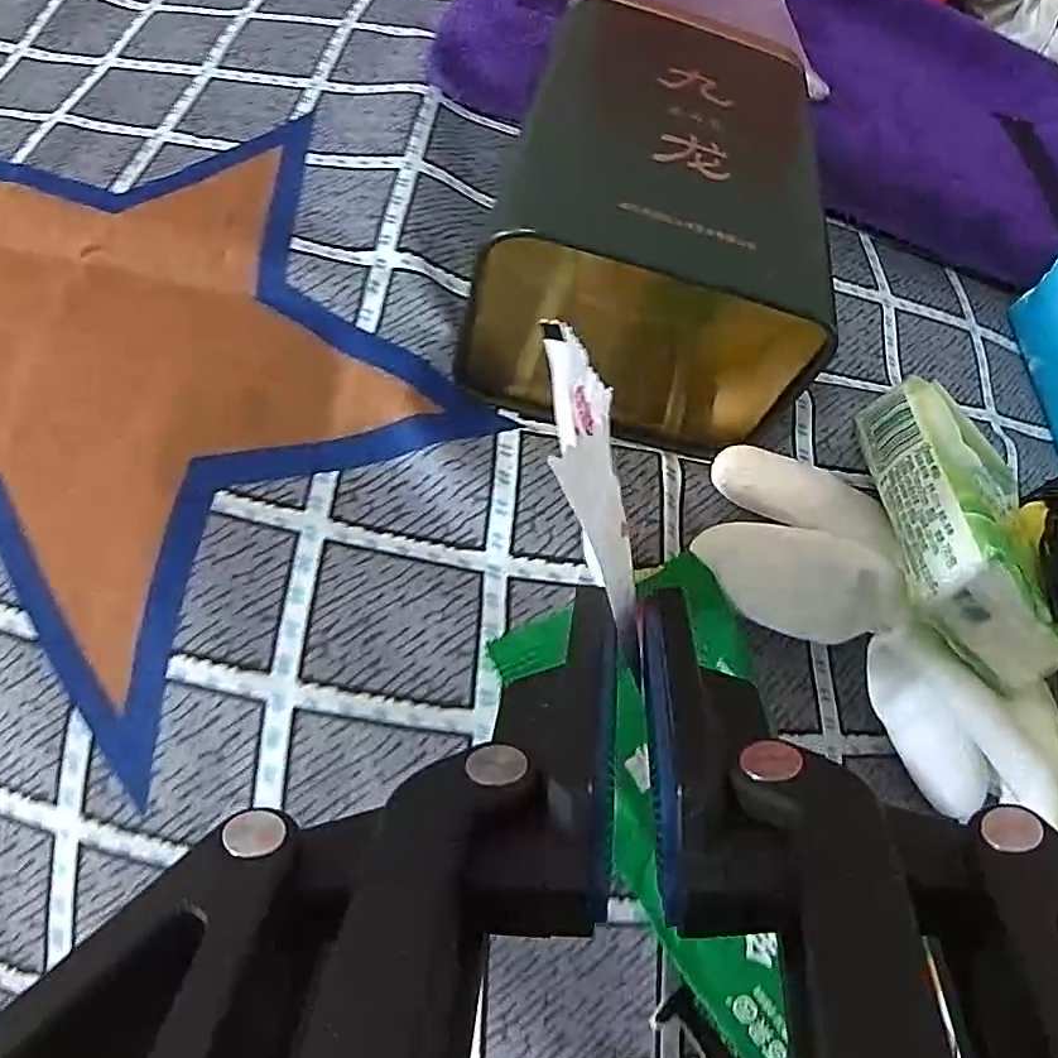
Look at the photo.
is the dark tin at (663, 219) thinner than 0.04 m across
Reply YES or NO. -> NO
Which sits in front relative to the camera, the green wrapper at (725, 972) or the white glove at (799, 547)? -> green wrapper
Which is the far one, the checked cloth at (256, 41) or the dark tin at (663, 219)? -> checked cloth
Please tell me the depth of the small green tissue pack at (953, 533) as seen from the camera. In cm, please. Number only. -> 15.3
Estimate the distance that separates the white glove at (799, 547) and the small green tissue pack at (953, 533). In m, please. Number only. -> 0.035
